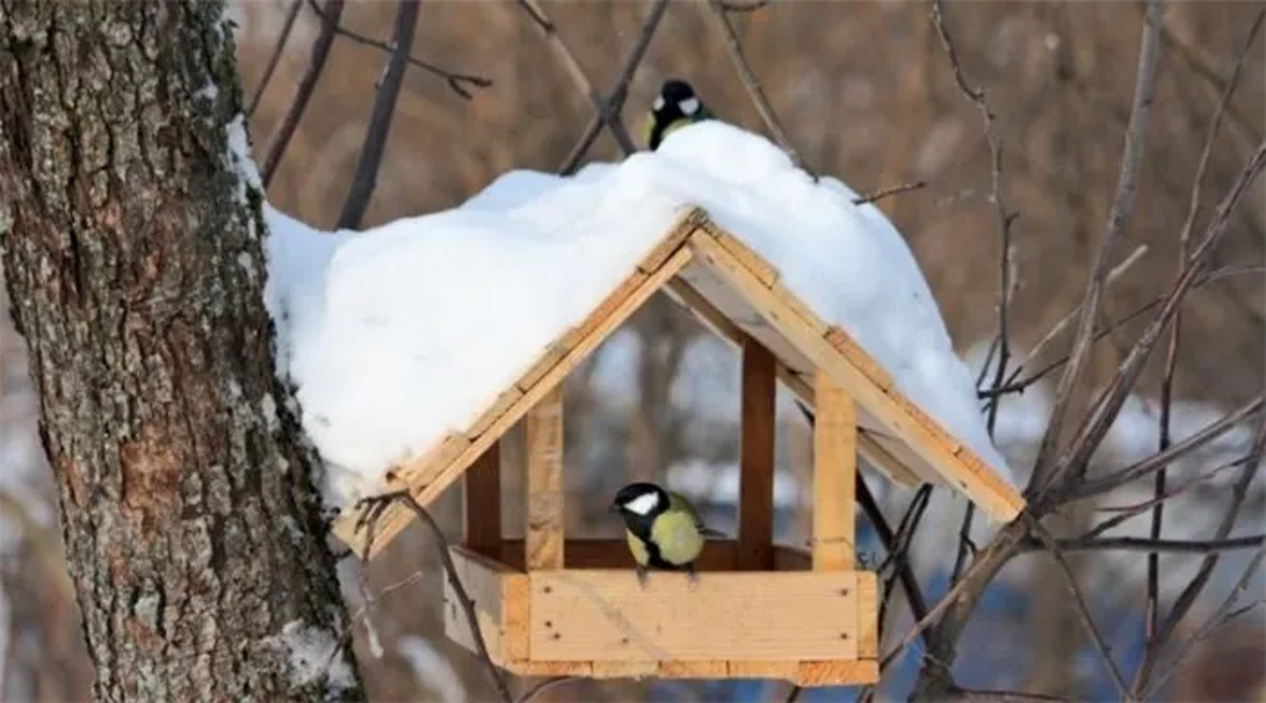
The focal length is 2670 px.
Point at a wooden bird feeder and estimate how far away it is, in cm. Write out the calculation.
Location: (736, 573)
Opposite edges: (357, 552), (932, 421)
Span in pixels = √((932 − 357)² + (552 − 421)²) = 590 px
Physical span ≈ 46.8 cm
Depth = focal length × physical span ÷ span in pixels = 2670 × 46.8 ÷ 590 = 211.8 cm
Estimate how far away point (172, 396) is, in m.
1.954
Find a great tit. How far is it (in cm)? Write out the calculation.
Location: (661, 528)
Opposite edges: (624, 487), (695, 577)
Span in pixels = √((695 − 624)² + (577 − 487)²) = 115 px
Physical span ≈ 9.3 cm
Depth = focal length × physical span ÷ span in pixels = 2670 × 9.3 ÷ 115 = 215.9 cm
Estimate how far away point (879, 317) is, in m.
2.173
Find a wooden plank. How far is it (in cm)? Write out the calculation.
Location: (554, 376)
Opposite edges: (351, 546), (691, 253)
Span in pixels = √((691 − 351)² + (546 − 253)²) = 449 px
Physical span ≈ 34.0 cm
Depth = focal length × physical span ÷ span in pixels = 2670 × 34.0 ÷ 449 = 202.2 cm
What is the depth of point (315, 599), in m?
2.029
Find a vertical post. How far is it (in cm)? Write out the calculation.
Location: (756, 458)
Opposite edges: (755, 570), (758, 342)
Span in pixels = √((758 − 755)² + (570 − 342)²) = 228 px
Physical span ≈ 20.8 cm
Depth = focal length × physical span ÷ span in pixels = 2670 × 20.8 ÷ 228 = 243.6 cm
